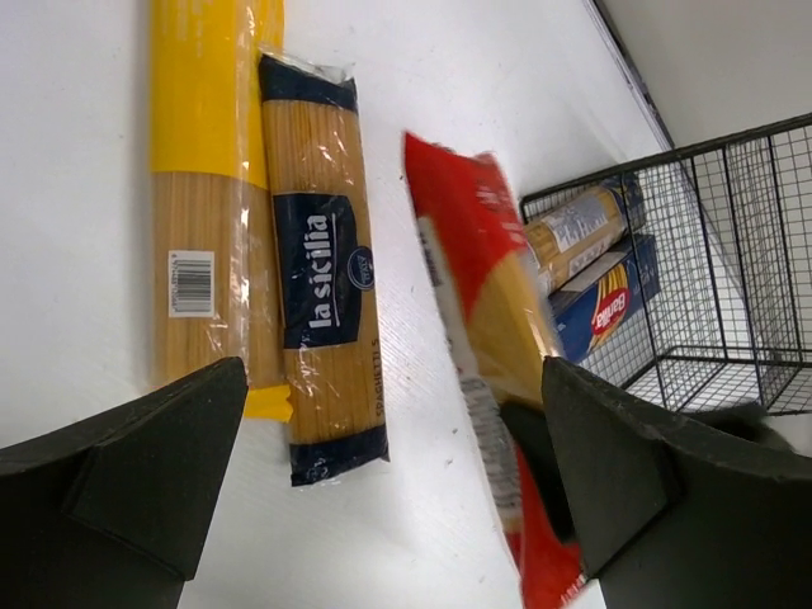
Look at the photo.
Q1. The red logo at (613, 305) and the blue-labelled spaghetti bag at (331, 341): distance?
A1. Around 29.6 cm

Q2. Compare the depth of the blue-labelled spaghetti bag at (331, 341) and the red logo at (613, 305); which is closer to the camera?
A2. The blue-labelled spaghetti bag

